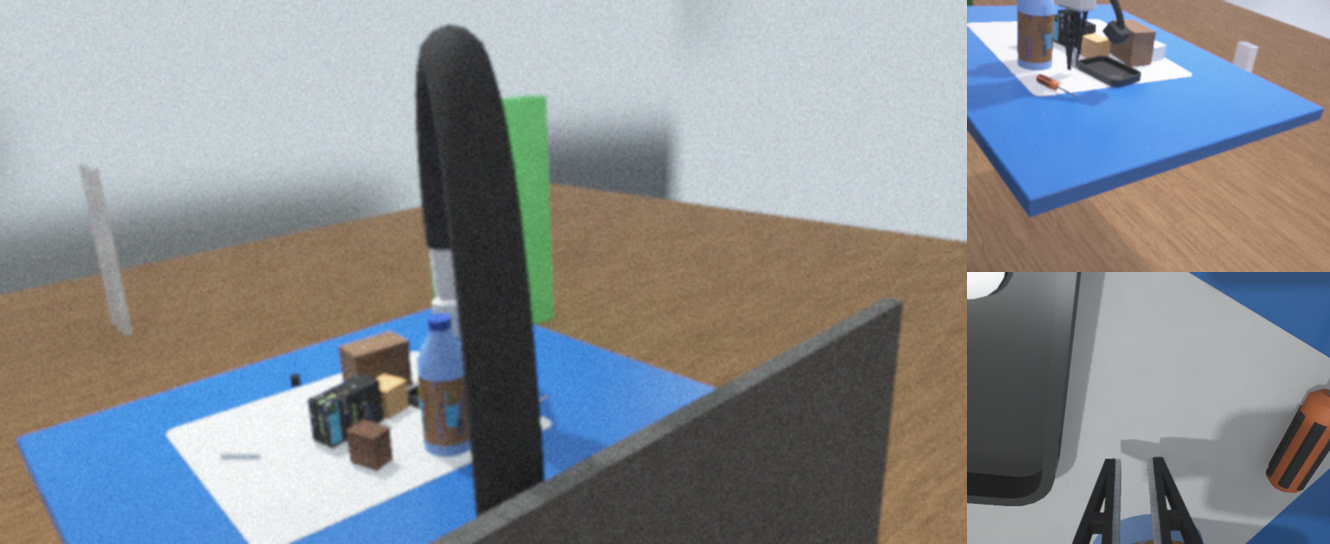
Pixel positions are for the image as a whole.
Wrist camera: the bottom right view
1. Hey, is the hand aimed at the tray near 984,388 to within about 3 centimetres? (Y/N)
N
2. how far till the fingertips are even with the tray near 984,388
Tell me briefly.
Still 0.8 centimetres.
